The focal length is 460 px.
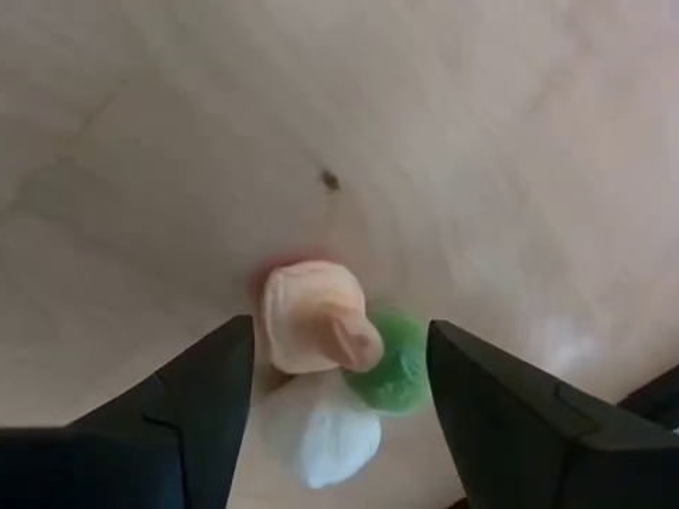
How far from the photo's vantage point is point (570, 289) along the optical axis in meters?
0.157

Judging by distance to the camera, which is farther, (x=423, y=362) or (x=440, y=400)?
(x=423, y=362)

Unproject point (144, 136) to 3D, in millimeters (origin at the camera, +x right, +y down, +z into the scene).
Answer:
(-38, -23, 87)

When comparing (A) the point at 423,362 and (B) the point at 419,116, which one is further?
(A) the point at 423,362

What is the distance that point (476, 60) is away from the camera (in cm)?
10.0

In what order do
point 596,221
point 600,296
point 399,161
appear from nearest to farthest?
point 399,161 < point 596,221 < point 600,296

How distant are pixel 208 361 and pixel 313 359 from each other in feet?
0.134

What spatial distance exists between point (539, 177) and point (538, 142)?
0.011m

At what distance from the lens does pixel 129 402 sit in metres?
0.062

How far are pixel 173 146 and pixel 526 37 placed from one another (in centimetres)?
7.8

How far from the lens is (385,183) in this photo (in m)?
0.111

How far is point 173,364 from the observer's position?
0.075m

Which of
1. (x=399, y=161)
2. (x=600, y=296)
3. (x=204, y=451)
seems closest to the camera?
(x=204, y=451)

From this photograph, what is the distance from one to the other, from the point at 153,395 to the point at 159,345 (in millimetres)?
59

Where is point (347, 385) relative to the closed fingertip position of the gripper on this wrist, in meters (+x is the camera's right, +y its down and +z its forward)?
(0.000, 0.016, 0.014)

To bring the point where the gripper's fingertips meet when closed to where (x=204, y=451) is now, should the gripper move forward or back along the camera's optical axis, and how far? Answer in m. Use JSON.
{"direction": "back", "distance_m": 0.044}

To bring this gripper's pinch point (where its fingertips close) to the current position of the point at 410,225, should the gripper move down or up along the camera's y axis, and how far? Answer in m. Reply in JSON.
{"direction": "up", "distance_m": 0.027}

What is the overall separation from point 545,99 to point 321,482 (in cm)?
11.2

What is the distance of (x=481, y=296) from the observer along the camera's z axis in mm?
146

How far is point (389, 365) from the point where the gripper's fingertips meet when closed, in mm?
19

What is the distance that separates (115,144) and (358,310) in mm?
67

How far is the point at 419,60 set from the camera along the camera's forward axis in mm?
96

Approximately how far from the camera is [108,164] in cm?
8.8

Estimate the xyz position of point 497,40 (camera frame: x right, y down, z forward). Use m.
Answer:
(0.033, -0.045, 0.099)

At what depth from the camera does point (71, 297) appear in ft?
0.336

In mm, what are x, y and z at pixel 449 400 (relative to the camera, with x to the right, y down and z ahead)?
(22, 30, 95)

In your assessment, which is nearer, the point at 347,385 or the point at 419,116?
the point at 419,116
